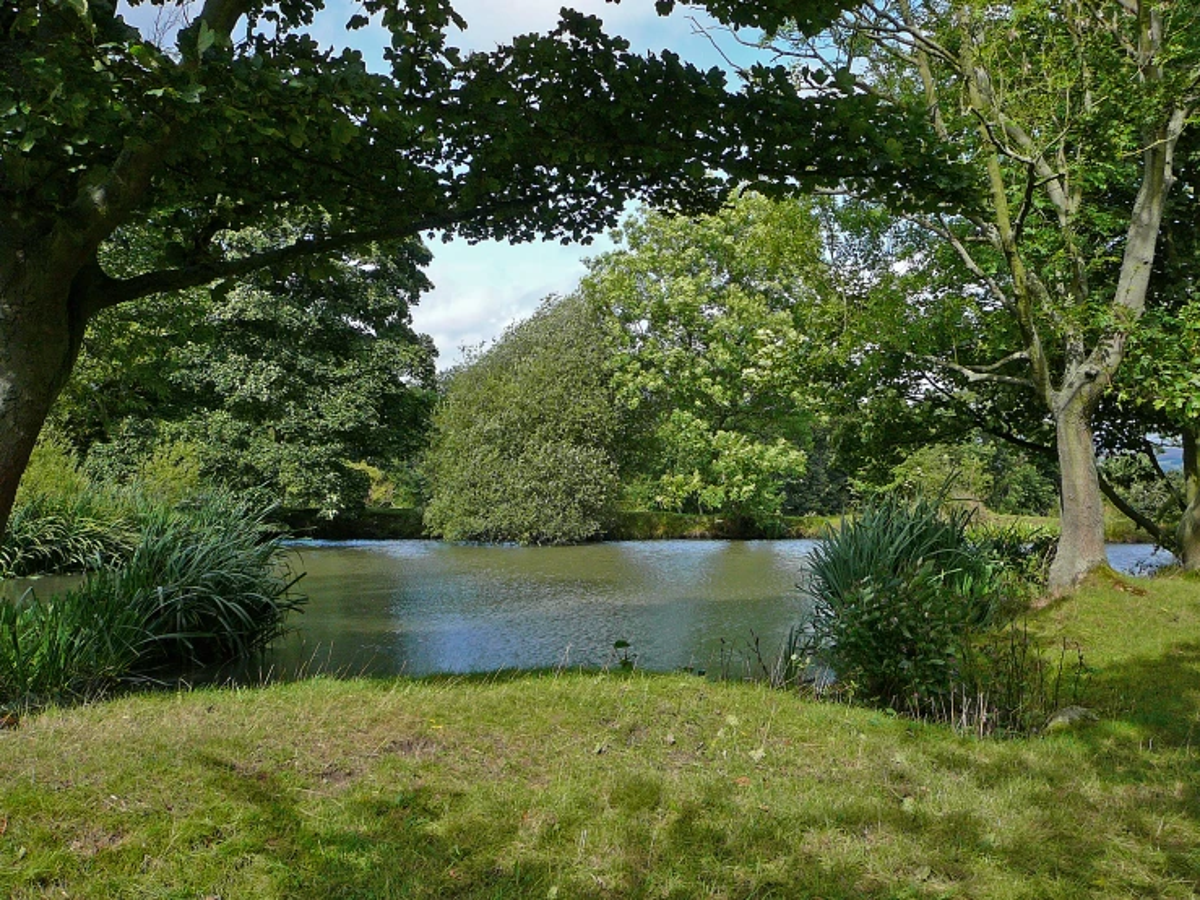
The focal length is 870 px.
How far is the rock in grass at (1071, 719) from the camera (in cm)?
529.7
